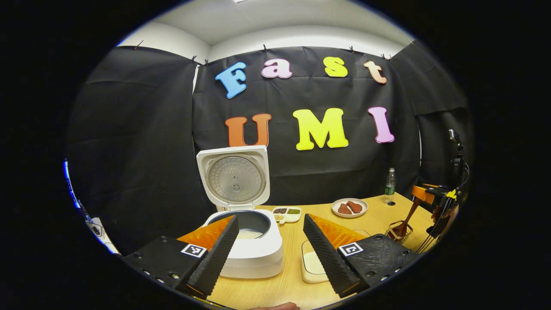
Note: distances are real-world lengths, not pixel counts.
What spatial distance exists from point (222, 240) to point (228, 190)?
36.9 cm

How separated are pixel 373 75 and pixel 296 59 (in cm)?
58.9

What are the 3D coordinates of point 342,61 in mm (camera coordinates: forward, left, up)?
(685, -502, 791)

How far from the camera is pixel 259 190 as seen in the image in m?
0.441

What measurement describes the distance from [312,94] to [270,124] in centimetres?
36.3

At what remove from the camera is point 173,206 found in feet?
2.068

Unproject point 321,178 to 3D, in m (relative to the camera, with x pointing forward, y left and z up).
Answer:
(0.793, -0.289, -0.156)

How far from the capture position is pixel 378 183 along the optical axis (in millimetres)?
701

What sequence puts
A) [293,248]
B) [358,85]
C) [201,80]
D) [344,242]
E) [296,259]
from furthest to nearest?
[201,80] → [358,85] → [293,248] → [296,259] → [344,242]

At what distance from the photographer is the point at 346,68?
690mm

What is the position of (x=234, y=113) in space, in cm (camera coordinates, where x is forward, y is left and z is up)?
(87.0, 27.3, 33.6)

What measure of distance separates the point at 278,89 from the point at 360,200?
35.71 inches

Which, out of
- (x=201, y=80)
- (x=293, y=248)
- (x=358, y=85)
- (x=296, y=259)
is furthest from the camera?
(x=201, y=80)

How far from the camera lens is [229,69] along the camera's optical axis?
0.847m

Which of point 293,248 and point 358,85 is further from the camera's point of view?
point 358,85

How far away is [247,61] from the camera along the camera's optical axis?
0.832 meters

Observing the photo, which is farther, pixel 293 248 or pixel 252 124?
pixel 252 124

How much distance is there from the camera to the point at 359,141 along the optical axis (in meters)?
0.728

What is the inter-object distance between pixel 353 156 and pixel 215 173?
0.752 meters

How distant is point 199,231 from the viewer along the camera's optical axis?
92 millimetres

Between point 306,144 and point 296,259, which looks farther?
point 306,144

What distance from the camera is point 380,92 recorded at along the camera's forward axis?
627mm

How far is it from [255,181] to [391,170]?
646 millimetres
